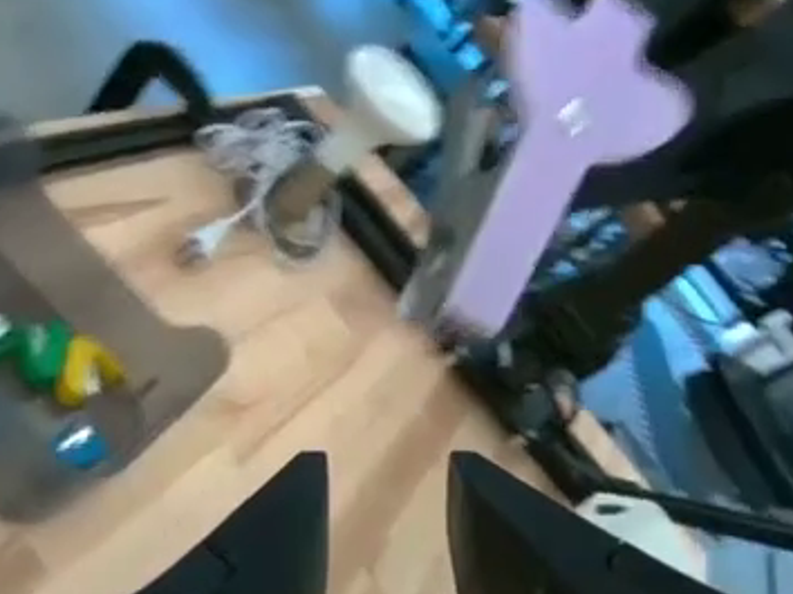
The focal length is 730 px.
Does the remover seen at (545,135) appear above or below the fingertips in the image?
above
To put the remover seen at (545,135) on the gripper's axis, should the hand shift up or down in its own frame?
up
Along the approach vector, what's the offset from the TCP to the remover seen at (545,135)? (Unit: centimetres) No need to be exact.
2
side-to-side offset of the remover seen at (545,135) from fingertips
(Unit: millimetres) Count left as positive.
-24
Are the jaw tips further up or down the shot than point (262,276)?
down
